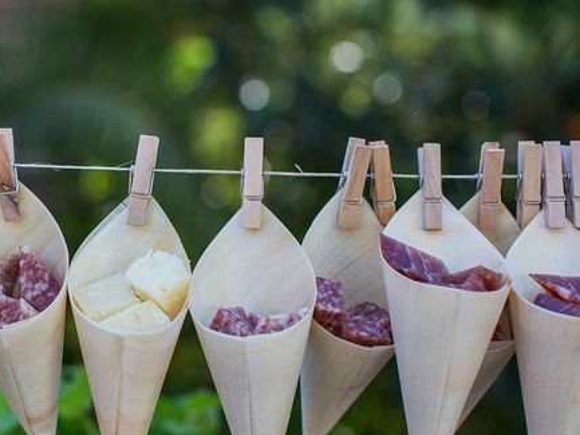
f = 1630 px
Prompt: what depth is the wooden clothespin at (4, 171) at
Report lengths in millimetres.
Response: 1283 millimetres

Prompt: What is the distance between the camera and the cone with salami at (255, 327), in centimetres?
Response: 125.8 centimetres

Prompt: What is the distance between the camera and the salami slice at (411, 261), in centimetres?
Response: 125.1 centimetres

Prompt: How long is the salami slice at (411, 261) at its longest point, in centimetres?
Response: 5.2 centimetres

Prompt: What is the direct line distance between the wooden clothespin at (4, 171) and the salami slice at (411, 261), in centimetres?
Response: 32.4 centimetres

